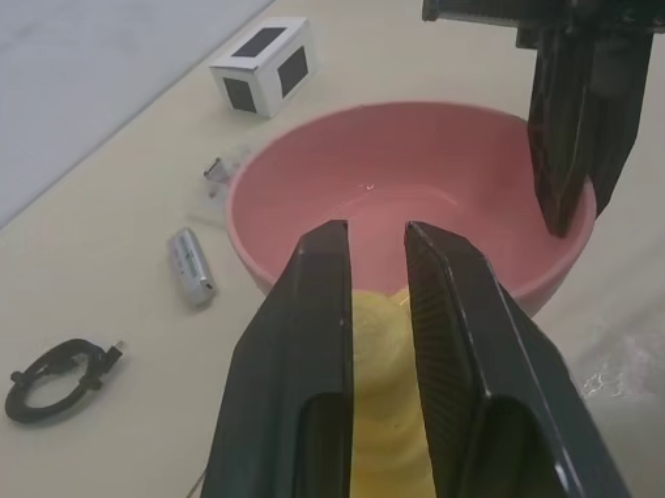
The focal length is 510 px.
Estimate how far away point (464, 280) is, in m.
0.07
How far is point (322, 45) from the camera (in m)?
0.65
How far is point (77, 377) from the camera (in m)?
0.35
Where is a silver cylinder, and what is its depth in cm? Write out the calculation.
Location: (192, 265)
Endpoints: (174, 275), (207, 262)
Apparent size = √((207 - 174)² + (275 - 262)²) = 35 px
Real size ≈ 2.8 cm
Distance from the camera = focal length · real size / apparent size = 510 · 2.8 / 35 = 40.8 cm
